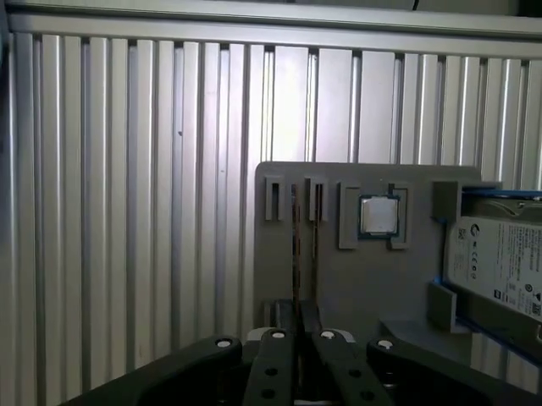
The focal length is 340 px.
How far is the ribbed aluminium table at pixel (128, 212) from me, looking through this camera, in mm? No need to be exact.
294

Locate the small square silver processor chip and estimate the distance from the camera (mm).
(378, 216), 286 mm

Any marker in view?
no

